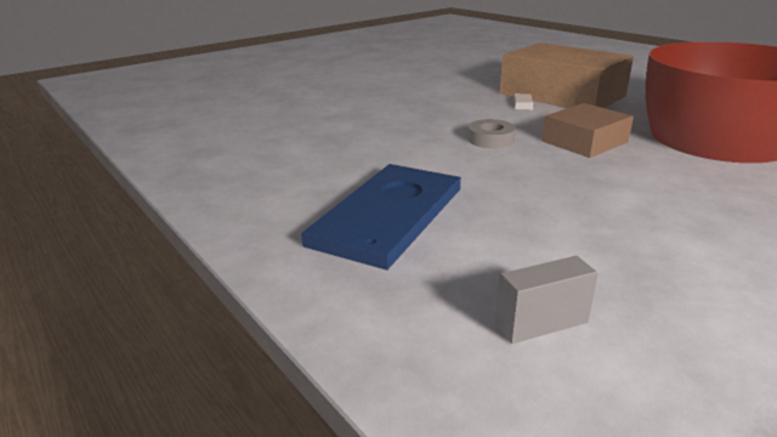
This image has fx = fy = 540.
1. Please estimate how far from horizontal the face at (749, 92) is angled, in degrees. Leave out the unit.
87
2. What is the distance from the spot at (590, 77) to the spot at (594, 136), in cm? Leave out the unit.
19.0
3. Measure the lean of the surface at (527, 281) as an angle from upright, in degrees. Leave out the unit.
90
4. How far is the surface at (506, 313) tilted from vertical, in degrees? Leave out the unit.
0
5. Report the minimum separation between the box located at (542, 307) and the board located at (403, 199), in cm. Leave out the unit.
11.1
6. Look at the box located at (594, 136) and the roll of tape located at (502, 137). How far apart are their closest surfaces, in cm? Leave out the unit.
3.6
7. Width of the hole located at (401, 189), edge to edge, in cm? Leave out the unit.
4.5
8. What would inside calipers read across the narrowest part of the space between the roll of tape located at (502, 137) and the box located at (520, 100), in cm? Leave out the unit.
11.1
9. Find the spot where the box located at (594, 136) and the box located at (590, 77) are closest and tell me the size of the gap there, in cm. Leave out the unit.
7.3
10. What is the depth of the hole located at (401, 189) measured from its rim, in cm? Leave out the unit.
0.6
